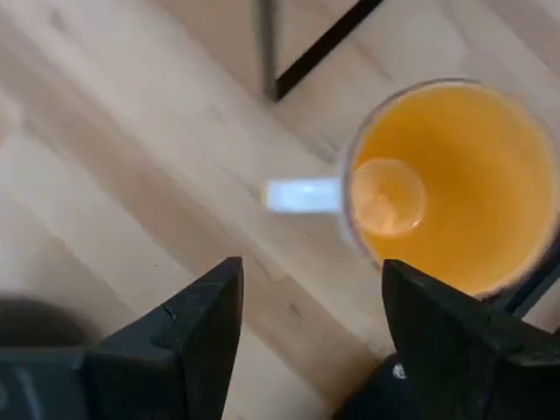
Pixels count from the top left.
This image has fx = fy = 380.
If someone who confuses left with right were asked to point at the object on the left here, which would they point at, the orange mug or the handle? Answer in JSON. Answer: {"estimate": "the orange mug"}
Is the strip of image to the left of the orange mug narrower than the strip to its right? Answer in JSON. Answer: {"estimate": "no"}
